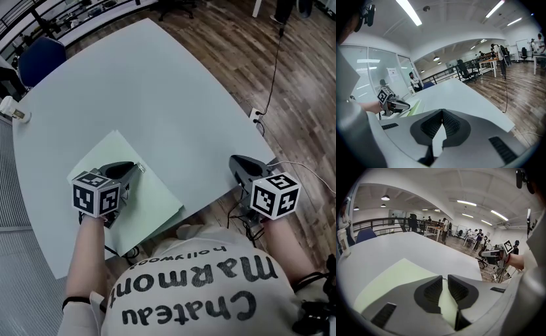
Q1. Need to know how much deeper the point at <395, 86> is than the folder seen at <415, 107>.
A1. 76 cm

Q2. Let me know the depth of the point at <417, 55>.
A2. 221 cm

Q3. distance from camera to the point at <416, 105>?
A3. 33 cm

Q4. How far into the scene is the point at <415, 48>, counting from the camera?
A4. 212 cm

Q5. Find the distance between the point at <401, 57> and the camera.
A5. 154 cm

